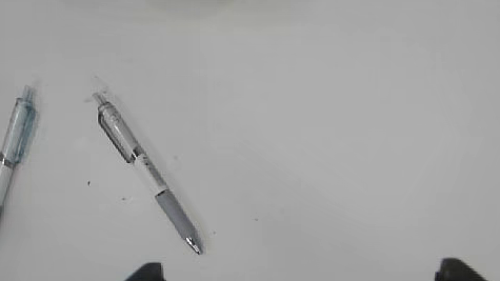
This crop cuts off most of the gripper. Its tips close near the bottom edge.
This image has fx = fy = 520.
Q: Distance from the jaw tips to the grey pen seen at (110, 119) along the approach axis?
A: approx. 28.4 centimeters
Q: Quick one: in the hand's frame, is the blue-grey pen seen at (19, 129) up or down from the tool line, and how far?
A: down 6.7 centimeters
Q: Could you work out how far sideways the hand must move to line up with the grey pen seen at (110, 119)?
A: left 14.0 centimeters
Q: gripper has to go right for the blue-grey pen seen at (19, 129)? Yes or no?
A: no
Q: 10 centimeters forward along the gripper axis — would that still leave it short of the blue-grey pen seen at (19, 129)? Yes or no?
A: yes
